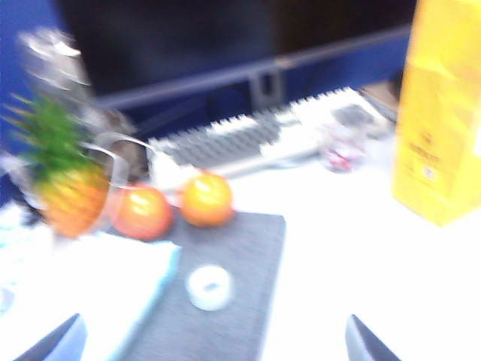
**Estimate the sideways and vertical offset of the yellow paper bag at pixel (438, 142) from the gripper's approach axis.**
right 9.0 inches, down 2.9 inches

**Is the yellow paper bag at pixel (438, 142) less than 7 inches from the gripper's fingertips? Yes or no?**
no

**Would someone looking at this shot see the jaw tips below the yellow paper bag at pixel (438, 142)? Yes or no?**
yes

